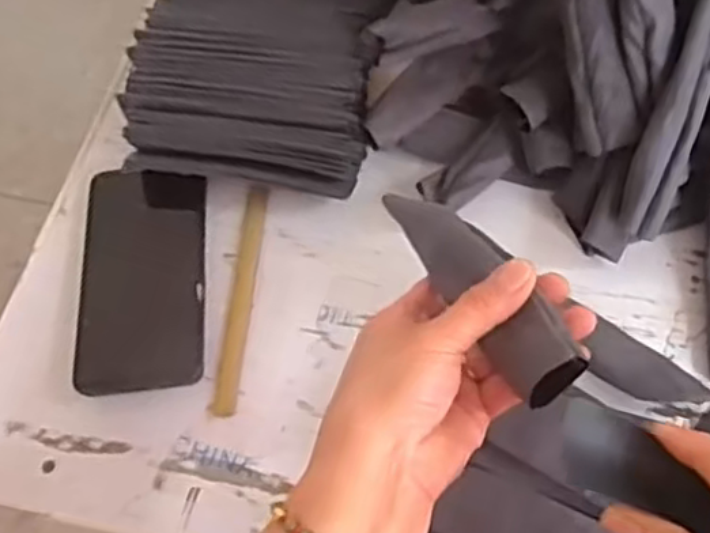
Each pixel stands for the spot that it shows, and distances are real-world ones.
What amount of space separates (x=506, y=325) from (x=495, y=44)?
0.923ft

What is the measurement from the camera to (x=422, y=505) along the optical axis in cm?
37.3

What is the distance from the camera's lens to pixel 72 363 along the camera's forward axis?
59.3cm

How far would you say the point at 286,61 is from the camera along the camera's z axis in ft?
2.050

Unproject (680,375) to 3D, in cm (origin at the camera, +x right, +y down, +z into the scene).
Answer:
(20.1, 6.7, 51.7)

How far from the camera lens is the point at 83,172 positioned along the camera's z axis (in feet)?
2.187

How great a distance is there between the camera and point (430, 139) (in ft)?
2.054

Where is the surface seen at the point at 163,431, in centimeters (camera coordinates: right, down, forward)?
(-11.4, 10.3, 56.8)

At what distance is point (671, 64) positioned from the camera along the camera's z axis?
1.682ft

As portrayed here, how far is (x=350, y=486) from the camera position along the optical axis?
0.359 metres

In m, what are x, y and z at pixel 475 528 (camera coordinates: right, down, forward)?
(0.067, 0.144, 0.473)

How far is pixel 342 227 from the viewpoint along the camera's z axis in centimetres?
62.2

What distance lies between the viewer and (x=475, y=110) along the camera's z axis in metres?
0.613

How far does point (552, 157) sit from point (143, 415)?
309 mm
